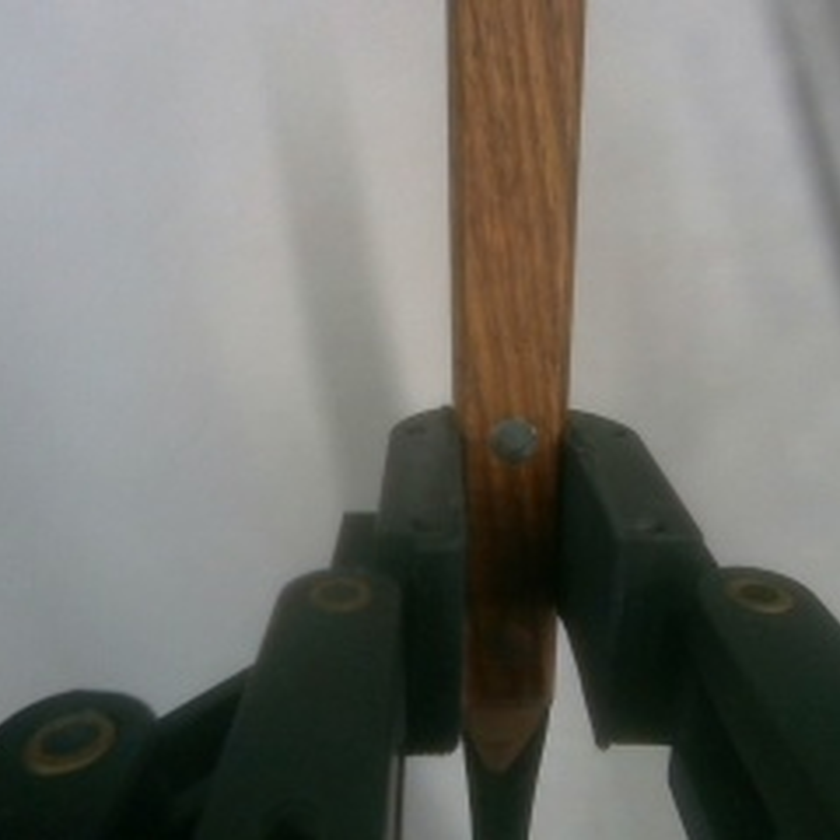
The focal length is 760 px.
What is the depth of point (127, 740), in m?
0.06
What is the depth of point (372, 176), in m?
0.17
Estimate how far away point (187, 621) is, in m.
0.16
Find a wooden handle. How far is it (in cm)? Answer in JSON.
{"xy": [516, 36], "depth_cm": 7.6}
